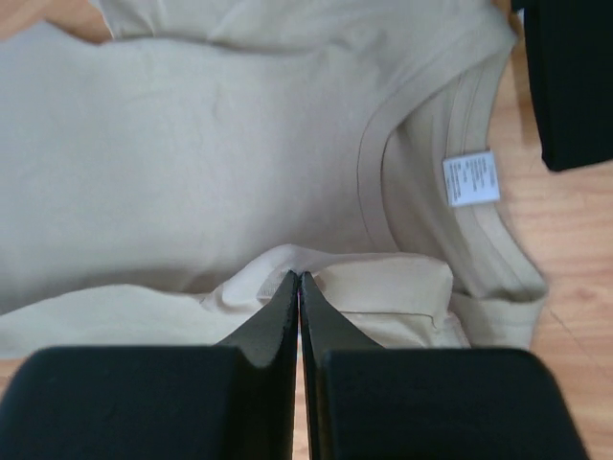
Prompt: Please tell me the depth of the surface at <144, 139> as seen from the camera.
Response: 33.4 cm

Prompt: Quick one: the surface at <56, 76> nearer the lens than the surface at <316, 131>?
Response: no

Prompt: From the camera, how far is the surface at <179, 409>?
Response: 3.1 cm

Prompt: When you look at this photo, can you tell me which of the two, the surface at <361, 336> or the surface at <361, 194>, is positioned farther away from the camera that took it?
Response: the surface at <361, 194>

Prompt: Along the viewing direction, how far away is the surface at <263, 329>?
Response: 8.7 cm

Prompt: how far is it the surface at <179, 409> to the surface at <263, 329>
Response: 5.7 cm

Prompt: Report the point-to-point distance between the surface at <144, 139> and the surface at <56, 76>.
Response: 11.2 cm

